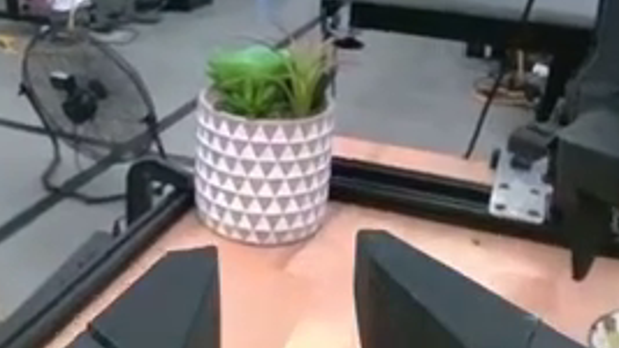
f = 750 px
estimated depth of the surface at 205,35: 4494 millimeters
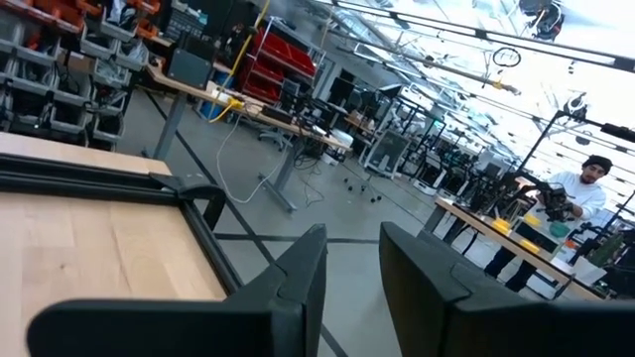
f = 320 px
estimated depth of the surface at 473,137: 4843 millimeters
